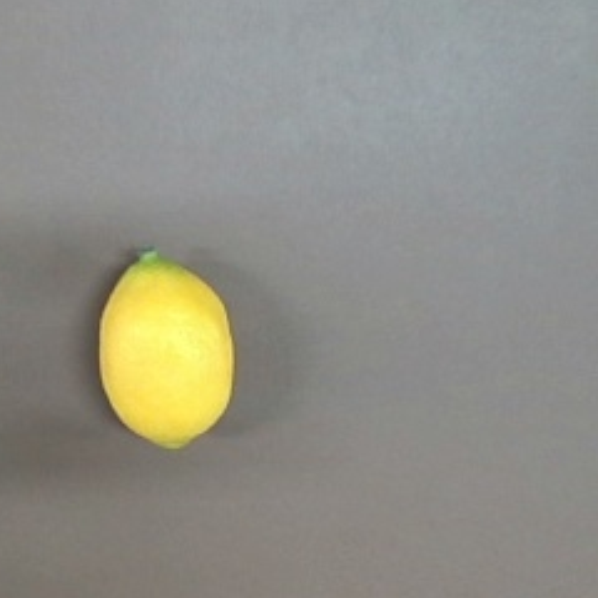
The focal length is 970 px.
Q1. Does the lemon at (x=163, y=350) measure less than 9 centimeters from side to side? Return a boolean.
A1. true

